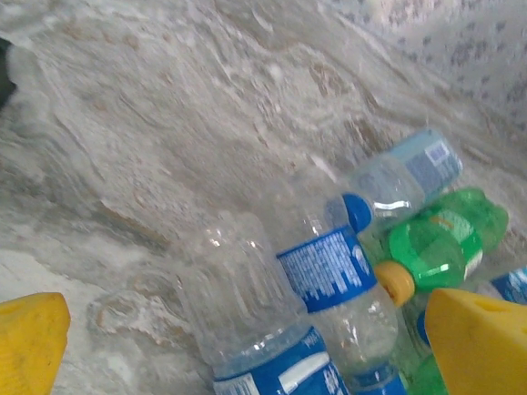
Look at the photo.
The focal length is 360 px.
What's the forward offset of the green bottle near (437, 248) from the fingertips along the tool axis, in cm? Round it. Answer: Only counting the approach direction, the green bottle near (437, 248) is forward of the fingertip plane by 15 centimetres.
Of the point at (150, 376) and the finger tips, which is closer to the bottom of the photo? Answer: The point at (150, 376) is closer to the bottom edge than the finger tips.
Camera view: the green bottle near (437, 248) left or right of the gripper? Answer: To grasp the green bottle near (437, 248), the jaws have to slide right.
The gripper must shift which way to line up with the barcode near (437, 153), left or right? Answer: Aligning the TCP with the barcode near (437, 153) requires a shift to the right.
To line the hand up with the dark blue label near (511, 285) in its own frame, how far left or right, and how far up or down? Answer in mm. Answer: The in-plane displacement from the gripper axis to the dark blue label near (511, 285) amounts to 211 millimetres right and 125 millimetres down.
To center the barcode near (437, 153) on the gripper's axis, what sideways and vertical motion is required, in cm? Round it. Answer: To center the barcode near (437, 153) on the tool axis, the gripper moves 17 centimetres right and 4 centimetres down.
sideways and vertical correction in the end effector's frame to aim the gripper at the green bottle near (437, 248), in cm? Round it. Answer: The alignment correction needed for the green bottle near (437, 248) in the gripper's frame is 14 centimetres right and 9 centimetres down.
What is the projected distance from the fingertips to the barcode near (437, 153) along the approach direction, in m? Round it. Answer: The fingertips would draw even with the barcode near (437, 153) after a forward move of 0.22 metres.
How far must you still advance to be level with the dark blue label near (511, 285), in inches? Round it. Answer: Ignoring sideways offset, the dark blue label near (511, 285) is ahead of the fingertips along the gripper's axis by 6 inches.
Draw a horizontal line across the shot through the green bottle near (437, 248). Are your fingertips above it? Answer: No.
